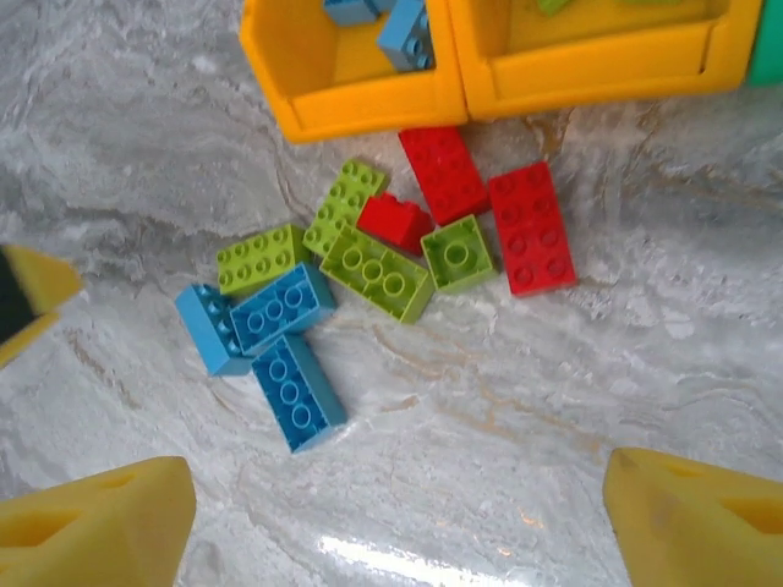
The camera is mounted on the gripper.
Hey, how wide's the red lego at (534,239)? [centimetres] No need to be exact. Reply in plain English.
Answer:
The span of the red lego at (534,239) from edge to edge is 3 cm.
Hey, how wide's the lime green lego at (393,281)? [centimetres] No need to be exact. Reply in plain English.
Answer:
The span of the lime green lego at (393,281) from edge to edge is 3 cm.
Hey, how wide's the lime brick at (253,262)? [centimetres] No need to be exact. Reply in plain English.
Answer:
The span of the lime brick at (253,262) from edge to edge is 3 cm.
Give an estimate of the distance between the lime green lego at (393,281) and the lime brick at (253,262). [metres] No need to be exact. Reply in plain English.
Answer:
The estimated distance from the lime brick at (253,262) to the lime green lego at (393,281) is 0.10 m.
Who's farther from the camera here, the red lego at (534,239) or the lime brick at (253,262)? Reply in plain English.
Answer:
Measured from the camera, the farther of the red lego at (534,239) and the lime brick at (253,262) is the lime brick.
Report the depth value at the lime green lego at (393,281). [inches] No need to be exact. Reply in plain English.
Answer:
From where the picture was taken, the lime green lego at (393,281) is about 11 in away.
